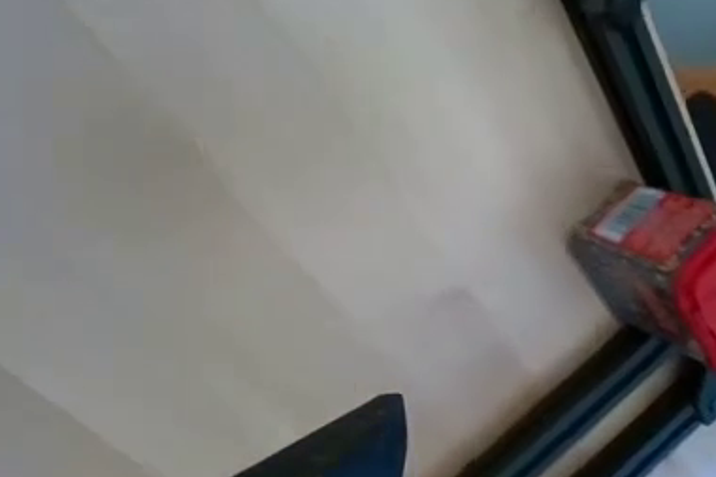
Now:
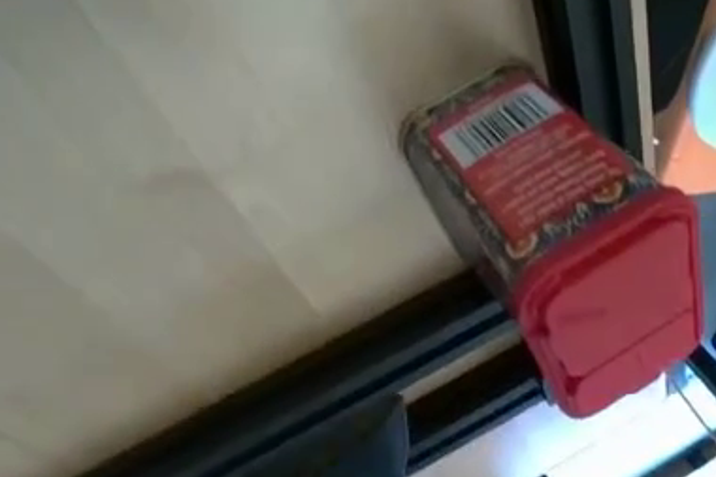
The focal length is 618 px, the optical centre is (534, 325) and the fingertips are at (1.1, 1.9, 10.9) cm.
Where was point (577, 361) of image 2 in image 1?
out of view
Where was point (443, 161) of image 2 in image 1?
[602, 242]
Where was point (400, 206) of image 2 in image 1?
[576, 292]
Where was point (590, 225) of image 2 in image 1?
[705, 238]
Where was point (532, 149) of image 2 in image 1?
[655, 217]
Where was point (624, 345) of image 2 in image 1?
out of view
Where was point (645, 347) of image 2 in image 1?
out of view
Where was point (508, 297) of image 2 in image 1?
[664, 311]
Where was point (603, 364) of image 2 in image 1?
out of view
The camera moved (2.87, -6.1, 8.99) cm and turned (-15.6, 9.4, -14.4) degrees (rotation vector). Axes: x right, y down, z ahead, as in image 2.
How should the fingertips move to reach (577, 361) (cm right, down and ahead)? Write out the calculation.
In image 1: out of view, so can't triangulate
Depth ≈ 15.9 cm
Right of the camera = (x − centre x) × depth ÷ focal length = (577 − 534) × 15.9 ÷ 618 = 1.1 cm
Down from the camera = (y − centre y) × depth ÷ focal length = (361 − 325) × 15.9 ÷ 618 = 0.9 cm
Offset = (right, down, depth) − fingertips = (1.1, 0.9, 15.9) − (1.1, 1.9, 10.9) = (0.0, -1.0, 5.0) cm
Between the fingers? no
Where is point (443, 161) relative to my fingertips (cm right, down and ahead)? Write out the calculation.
In image 1: (602, 242)
Lens distortion: small
Corrected for the turn = (602, 242) rotated by (15.6, -9.4, 14.4) degrees = (544, 71)
Parallax in x = 544 − 443 = 101 px
Pixels from centre = 544 − 534 = 10 px
Depth = (focal length × move right − pixels from centre × move ahead) ÷ parallax = (618 × 2.87 − 10 × 8.99) ÷ 101 = (1773.66 − 89.9) ÷ 101 = 1683.76 ÷ 101 = 16.7 cm
Right of the camera = (x − centre x) × depth ÷ focal length = (443 − 534) × 16.7 ÷ 618 = -2.5 cm
Down from the camera = (y − centre y) × depth ÷ focal length = (161 − 325) × 16.7 ÷ 618 = -4.4 cm
Offset = (right, down, depth) − fingertips = (-2.5, -4.4, 16.7) − (1.1, 1.9, 10.9) = (-3.6, -6.3, 5.8) cm
Between the fingers? no
